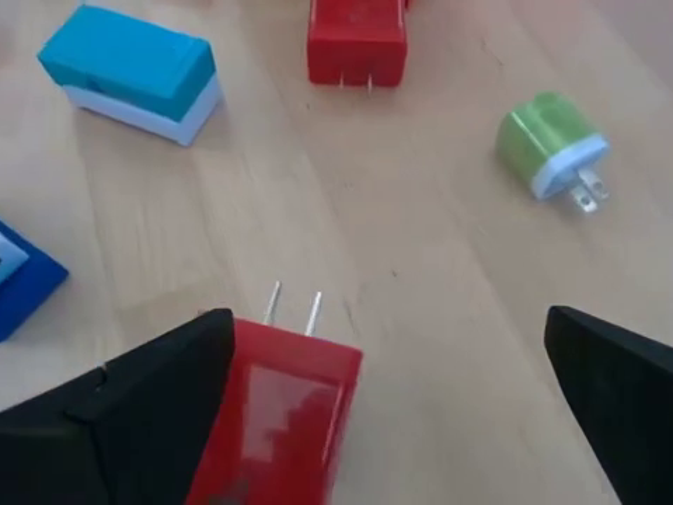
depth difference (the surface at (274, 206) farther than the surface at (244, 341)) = 8.0 centimeters.
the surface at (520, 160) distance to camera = 19.1 centimeters.
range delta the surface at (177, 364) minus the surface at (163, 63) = -10.4 centimeters.
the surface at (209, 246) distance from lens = 18.8 centimeters.
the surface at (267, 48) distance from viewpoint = 23.4 centimeters.
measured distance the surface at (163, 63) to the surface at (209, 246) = 7.6 centimeters.
